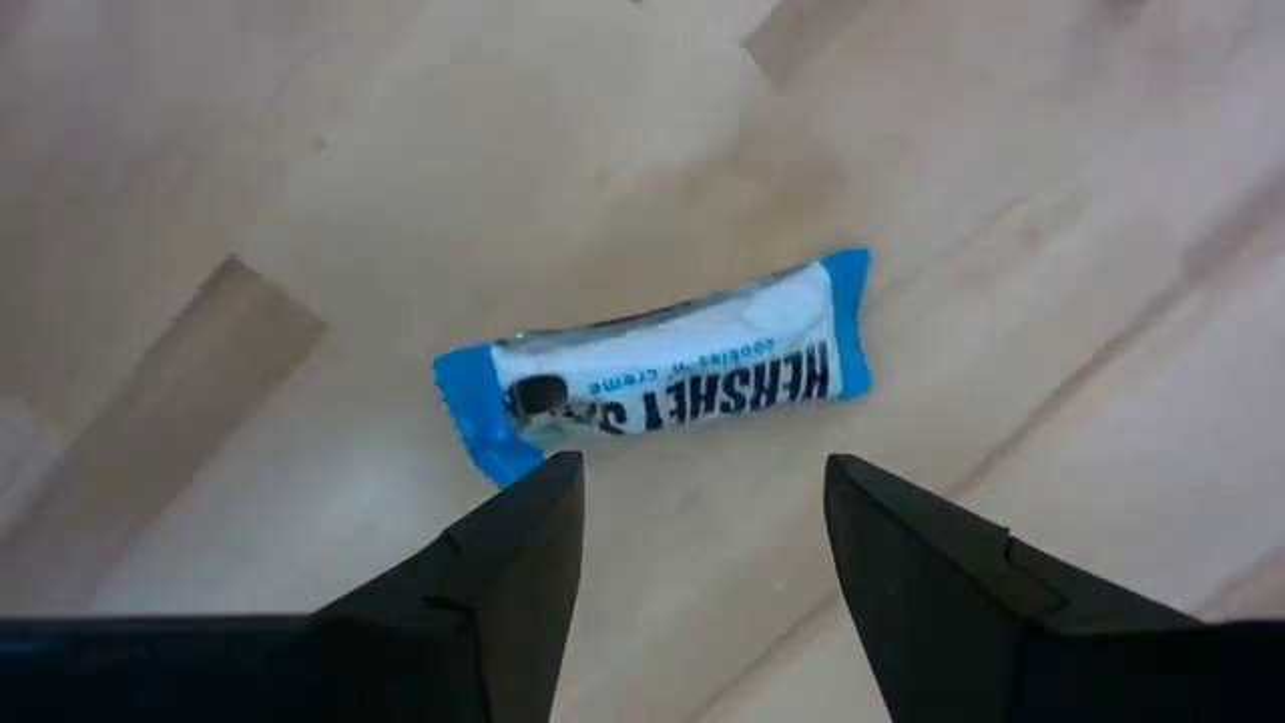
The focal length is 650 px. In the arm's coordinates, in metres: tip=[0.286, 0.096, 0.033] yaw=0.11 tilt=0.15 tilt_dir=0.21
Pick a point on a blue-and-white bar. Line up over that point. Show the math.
Blue-and-white bar: pixel (663, 376)
Going straight down, the gripper lands at: (681, 422)
Offset right in the picture ≈ -0.005 m
Offset up in the picture ≈ 0.012 m
Picture right, in the arm's axes = (cos(yaw), sin(yaw)) = (cos(0.11), sin(0.11)) = (0.994, 0.110)
Picture up, in the arm's axes = (-sin(yaw), cos(yaw)) = (-0.110, 0.994)
Move = offset right × picture right + offset up × picture up = -0.005 × (0.994, 0.110) + 0.012 × (-0.110, 0.994) = (-0.006, 0.011) m
Goal = tip + move = (0.286, 0.096) + (-0.006, 0.011) = (0.280, 0.107) m
Length of the move = √((-0.006)² + 0.011²) = 0.013 m
Lined up before the move (within 0.02 m)? 0.013 < 0.02, so yes
